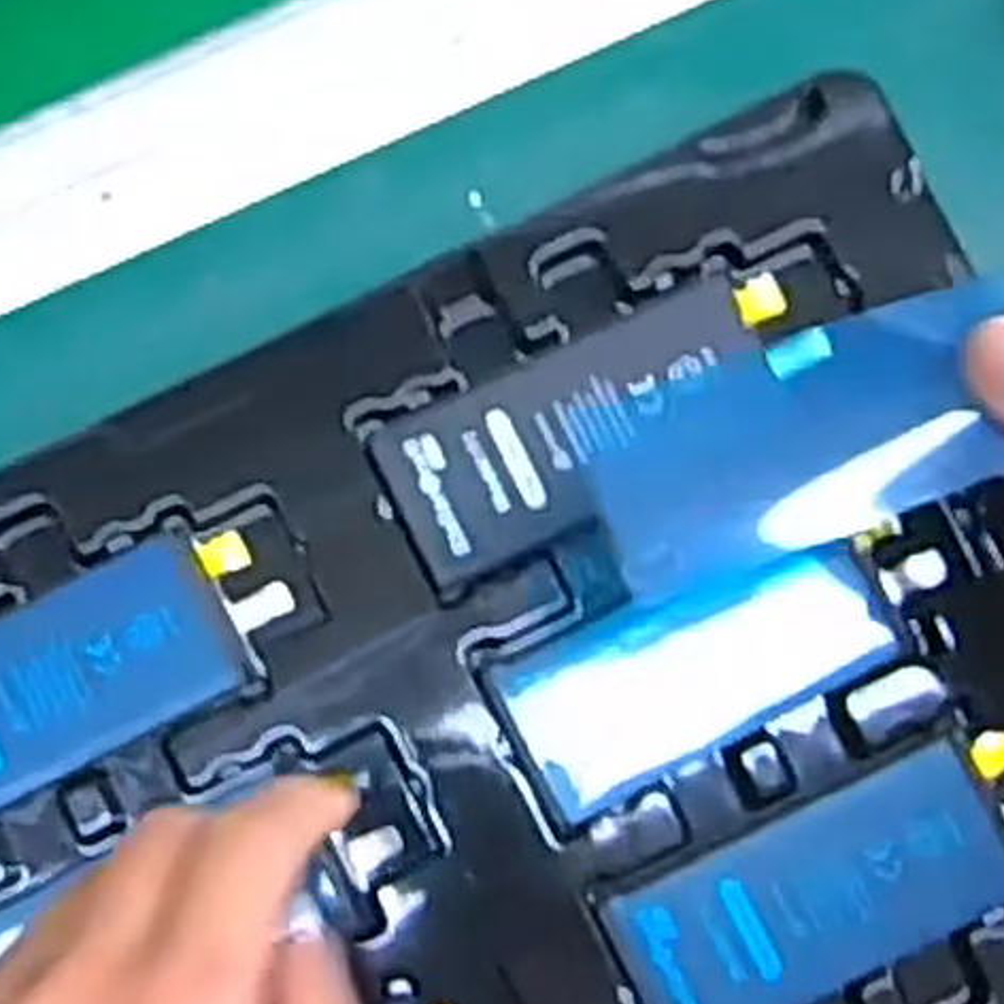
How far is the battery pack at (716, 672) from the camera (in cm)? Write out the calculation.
Endpoints: (520, 755), (865, 573)
True span ≈ 9.5 cm
Span in pixels = √((865 - 520)² + (755 - 573)²) = 390 px
Focal length ≈ 1610 px
Distance = focal length · true span / span in pixels = 1610 · 9.5 / 390 = 39.2 cm
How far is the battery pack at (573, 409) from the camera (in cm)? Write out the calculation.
Endpoints: (401, 519), (759, 342)
True span ≈ 9.9 cm
Span in pixels = √((759 - 401)² + (519 - 342)²) = 399 px
Distance = focal length · true span / span in pixels = 1610 · 9.9 / 399 = 39.9 cm
